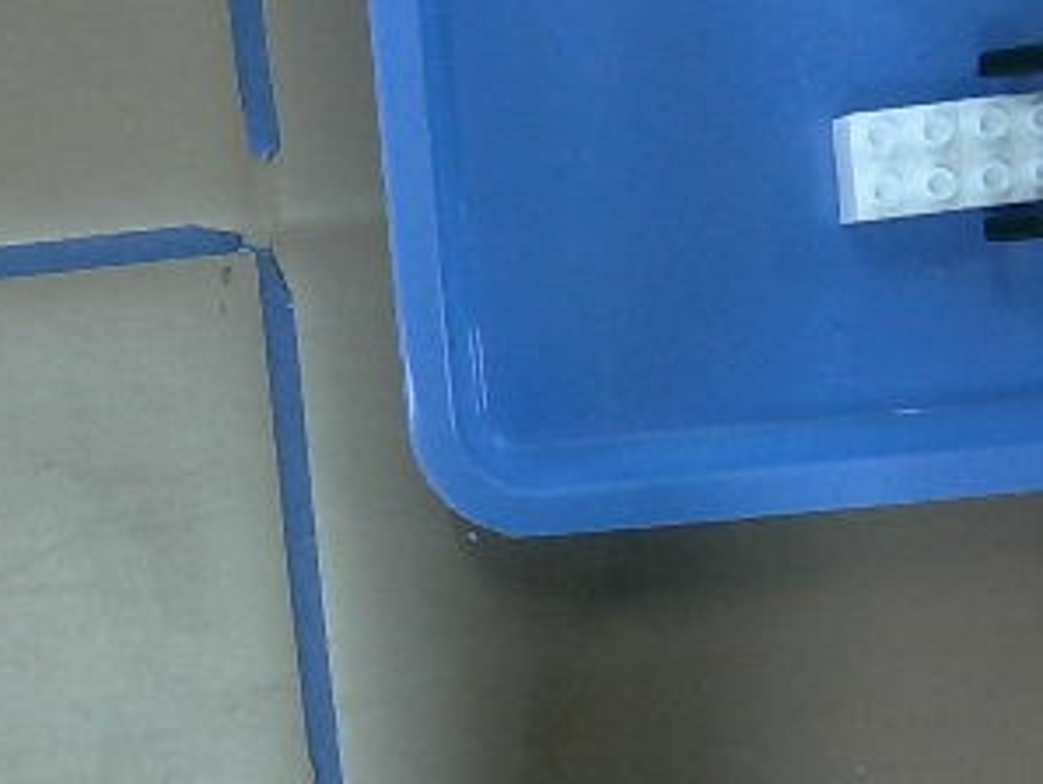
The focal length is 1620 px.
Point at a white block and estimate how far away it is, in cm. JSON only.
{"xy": [981, 152], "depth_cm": 48.6}
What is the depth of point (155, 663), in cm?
52.4
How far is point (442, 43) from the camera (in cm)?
49.8
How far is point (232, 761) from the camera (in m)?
0.527
